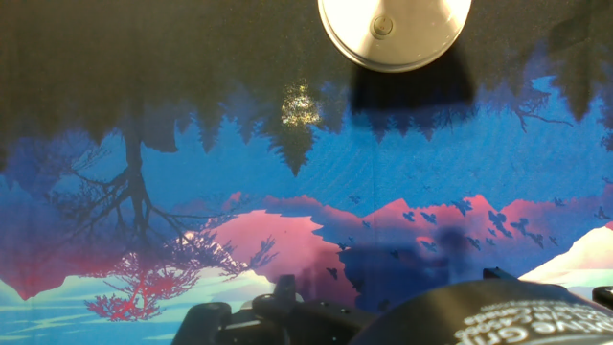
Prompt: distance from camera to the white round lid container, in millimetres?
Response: 395 mm

